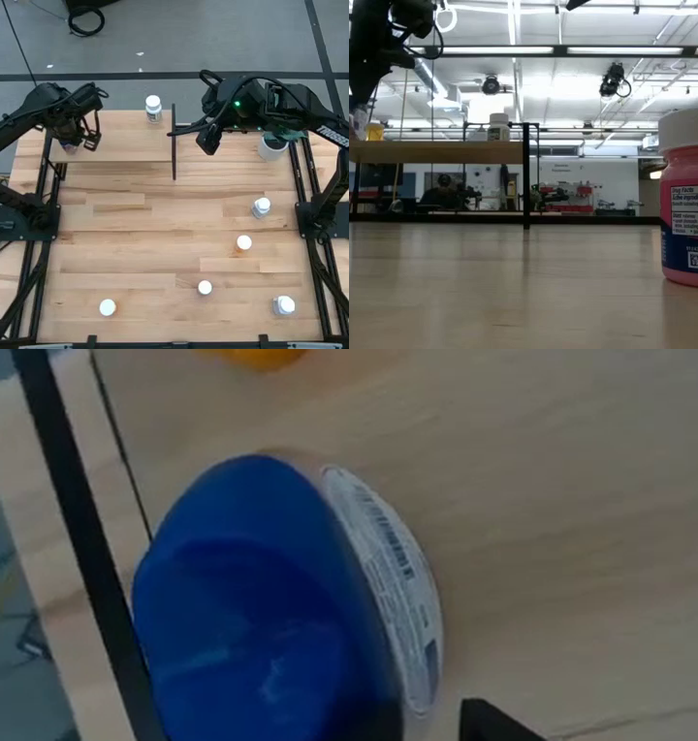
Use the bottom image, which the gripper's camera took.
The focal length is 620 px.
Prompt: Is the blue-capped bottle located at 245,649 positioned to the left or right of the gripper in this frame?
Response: My answer: left.

